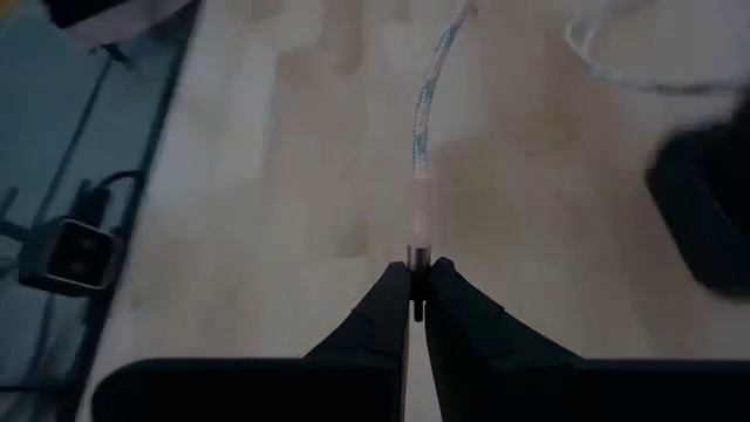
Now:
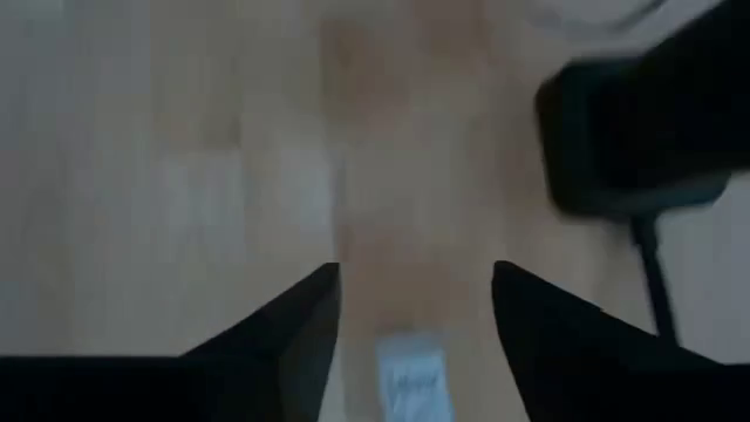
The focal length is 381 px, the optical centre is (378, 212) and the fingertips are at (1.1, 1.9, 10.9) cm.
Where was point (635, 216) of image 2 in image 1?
out of view
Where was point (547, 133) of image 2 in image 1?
[665, 206]
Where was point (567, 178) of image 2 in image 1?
[701, 246]
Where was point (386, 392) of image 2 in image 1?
out of view
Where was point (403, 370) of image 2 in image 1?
out of view
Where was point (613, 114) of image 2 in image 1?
[727, 168]
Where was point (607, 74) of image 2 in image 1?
[708, 139]
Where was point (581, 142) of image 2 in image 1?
[702, 204]
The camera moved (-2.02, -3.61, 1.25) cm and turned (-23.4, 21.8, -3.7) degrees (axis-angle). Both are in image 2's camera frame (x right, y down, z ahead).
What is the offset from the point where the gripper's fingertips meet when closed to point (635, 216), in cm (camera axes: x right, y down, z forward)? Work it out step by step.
In image 1: out of view, so can't triangulate
Depth: about 18.1 cm
Right of the camera = (x - centre x) * depth / focal length = (635 - 378) * 18.1 / 381 = 12.2 cm
Down from the camera = (y - centre y) * depth / focal length = (216 - 212) * 18.1 / 381 = 0.2 cm
From the fingertips = (right, down, depth) - fingertips = (12.2, 0.2, 18.1) - (1.1, 1.9, 10.9) = (11.1, -1.7, 7.2) cm
Between the fingers? no
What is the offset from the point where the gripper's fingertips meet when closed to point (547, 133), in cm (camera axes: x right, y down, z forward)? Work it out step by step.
In image 1: (665, 206)
Lens distortion: small
Without the rotation = (665, 206) rotated by (23.4, -21.8, 3.7) degrees = (498, 68)
Parallax in y = 68 - 133 = -65 px
Pixels from centre = 68 - 212 = -144 px
Depth = (focal length * move down - pixels from centre * move ahead) / parallax = (381 * (-3.61) - (-144) * 1.25) / (-65) = (-1375.41 - (-180)) / (-65) = -1195.41 / (-65) = 18.4 cm
Right of the camera = (x - centre x) * depth / focal length = (547 - 378) * 18.4 / 381 = 8.2 cm
Down from the camera = (y - centre y) * depth / focal length = (133 - 212) * 18.4 / 381 = -3.8 cm
From the fingertips = (right, down, depth) - fingertips = (8.2, -3.8, 18.4) - (1.1, 1.9, 10.9) = (7.1, -5.7, 7.5) cm
Between the fingers? no
